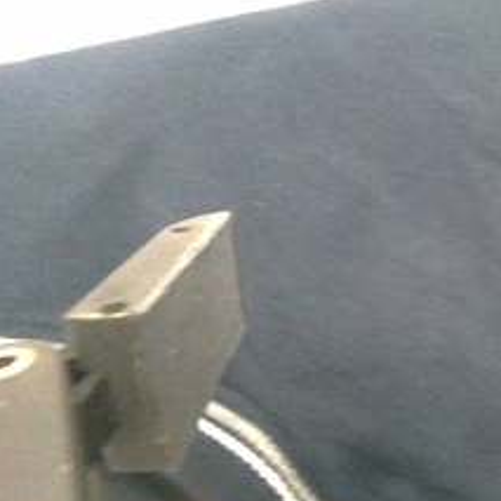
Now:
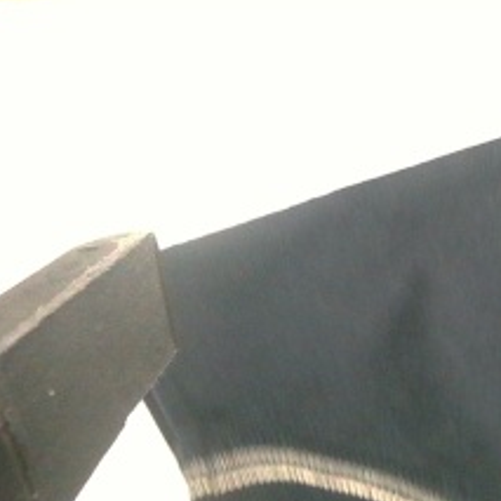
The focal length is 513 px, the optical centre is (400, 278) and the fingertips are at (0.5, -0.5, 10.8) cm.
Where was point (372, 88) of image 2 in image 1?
out of view
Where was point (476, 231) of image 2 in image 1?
[221, 101]
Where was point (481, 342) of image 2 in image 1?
[210, 204]
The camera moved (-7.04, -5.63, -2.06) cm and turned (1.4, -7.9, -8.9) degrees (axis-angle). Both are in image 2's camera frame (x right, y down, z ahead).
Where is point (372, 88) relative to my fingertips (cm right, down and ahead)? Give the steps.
Match in image 1: out of view, so can't triangulate
Depth ~ 30.7 cm
Right of the camera = (x - centre x) * depth / focal length = (372 - 400) * 30.7 / 513 = -1.7 cm
Down from the camera = (y - centre y) * depth / focal length = (88 - 278) * 30.7 / 513 = -11.4 cm
From the fingertips = (right, down, depth) - fingertips = (-1.7, -11.4, 30.7) - (0.5, -0.5, 10.8) = (-2.2, -10.9, 19.9) cm
Between the fingers? no
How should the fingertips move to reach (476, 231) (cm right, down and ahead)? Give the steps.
Match in image 1: (221, 101)
Lens distortion: small
Corrected for the turn = (221, 101) rotated by (-1.4, 7.9, 8.9) degrees = (325, 101)
Disparity in x = 325 - 476 = -151 px
Pixels from centre = 325 - 400 = -75 px
Depth = (focal length * move right - pixels from centre * move ahead) / disparity = (513 * (-7.04) - (-75) * (-2.06)) / (-151) = (-3611.52 - 154.5) / (-151) = -3766.02 / (-151) = 24.9 cm
Right of the camera = (x - centre x) * depth / focal length = (476 - 400) * 24.9 / 513 = 3.7 cm
Down from the camera = (y - centre y) * depth / focal length = (231 - 278) * 24.9 / 513 = -2.3 cm
From the fingertips = (right, down, depth) - fingertips = (3.7, -2.3, 24.9) - (0.5, -0.5, 10.8) = (3.2, -1.8, 14.1) cm
Between the fingers? no
